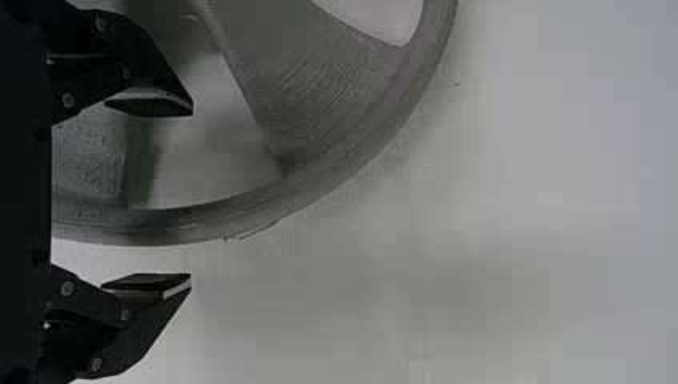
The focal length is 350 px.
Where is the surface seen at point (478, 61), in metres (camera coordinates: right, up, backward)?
(0.085, 0.083, -0.212)

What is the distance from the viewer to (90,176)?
16.1cm

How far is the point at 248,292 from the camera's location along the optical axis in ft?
0.600

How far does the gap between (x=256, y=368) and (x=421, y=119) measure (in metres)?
0.166

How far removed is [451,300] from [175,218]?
149mm

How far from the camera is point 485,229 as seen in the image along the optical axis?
20.1 centimetres

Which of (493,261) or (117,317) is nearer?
(117,317)

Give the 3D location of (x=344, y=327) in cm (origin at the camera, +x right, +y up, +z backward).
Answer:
(0.2, -7.1, -18.6)

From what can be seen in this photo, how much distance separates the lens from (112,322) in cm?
10.0

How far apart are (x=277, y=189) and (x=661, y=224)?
23.7 centimetres

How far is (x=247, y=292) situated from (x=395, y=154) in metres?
0.112

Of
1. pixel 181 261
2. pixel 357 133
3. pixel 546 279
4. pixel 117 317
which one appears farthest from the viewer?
pixel 546 279

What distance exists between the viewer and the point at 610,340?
0.661 feet

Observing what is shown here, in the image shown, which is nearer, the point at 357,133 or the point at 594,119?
the point at 357,133

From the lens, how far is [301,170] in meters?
0.149

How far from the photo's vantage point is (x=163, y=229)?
0.139 metres

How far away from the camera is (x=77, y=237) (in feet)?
0.454

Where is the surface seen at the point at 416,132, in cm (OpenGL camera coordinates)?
(4.5, 3.7, -20.3)

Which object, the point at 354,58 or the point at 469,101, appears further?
the point at 469,101

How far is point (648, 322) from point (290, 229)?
0.724 feet

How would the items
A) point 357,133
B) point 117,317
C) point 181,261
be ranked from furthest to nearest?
point 181,261
point 357,133
point 117,317

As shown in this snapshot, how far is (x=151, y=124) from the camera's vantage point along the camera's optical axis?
0.182 m

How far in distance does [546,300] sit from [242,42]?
0.223 m
